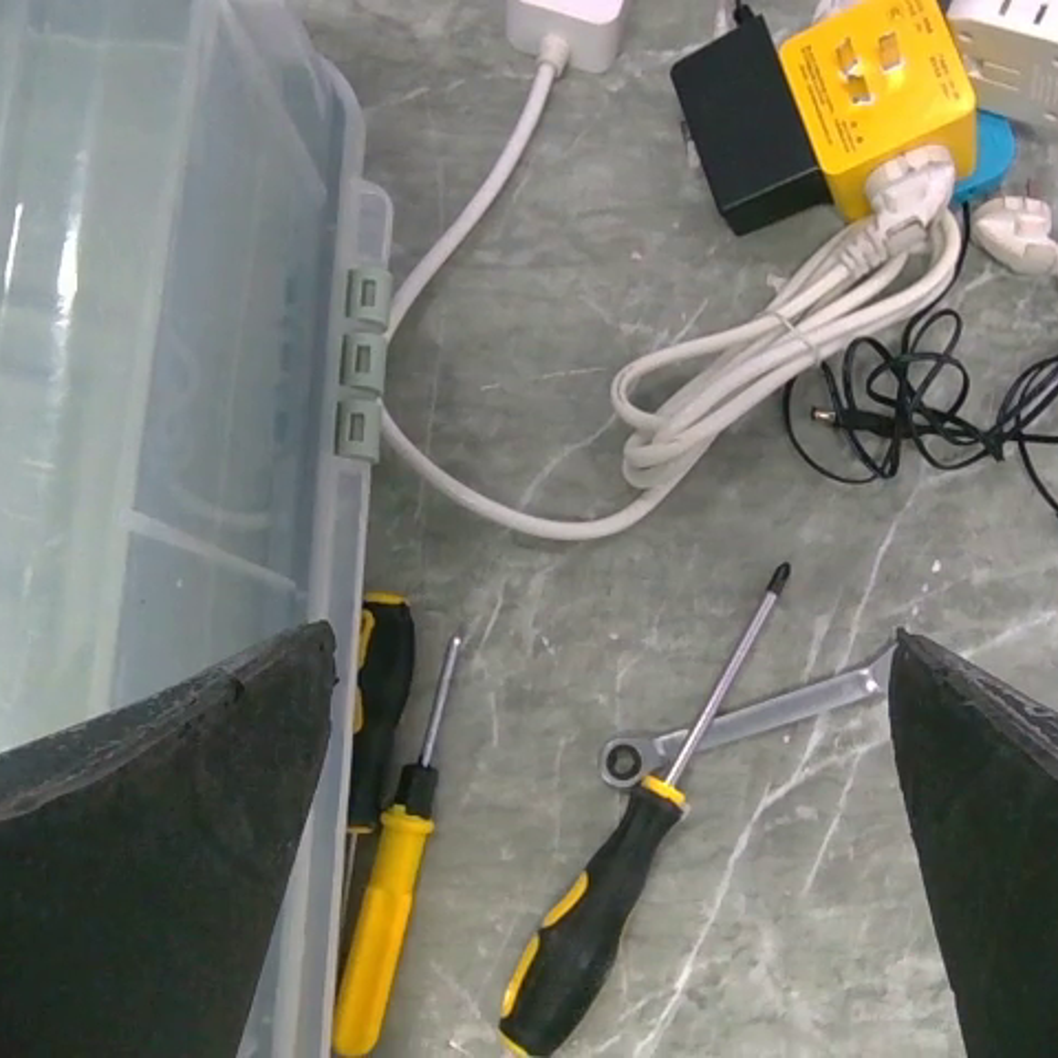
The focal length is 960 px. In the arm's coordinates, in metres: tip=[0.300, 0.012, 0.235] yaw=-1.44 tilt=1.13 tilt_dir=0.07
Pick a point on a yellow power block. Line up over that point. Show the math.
Yellow power block: at (880, 87)
Going straight down, the gripper lands at: (547, 714)
Error right in the image ~ 0.112 m
Error up in the image ~ 0.231 m
Image right, in the arm's axes = (cos(yaw), sin(yaw)) = (cos(-1.44), sin(-1.44)) = (0.130, -0.991)
Image up, in the arm's axes = (-sin(yaw), cos(yaw)) = (0.991, 0.130)
Move = error right * image right + error up * image up = 0.112 * (0.130, -0.991) + 0.231 * (0.991, 0.130) = (0.243, -0.081) m
Goal = tip + move = (0.300, 0.012) + (0.243, -0.081) = (0.543, -0.069) m
Length of the move = sqrt(0.243**2 + (-0.081)**2) = 0.256 m
Lined up already (within 0.02 m)? 0.256 >= 0.02, so no
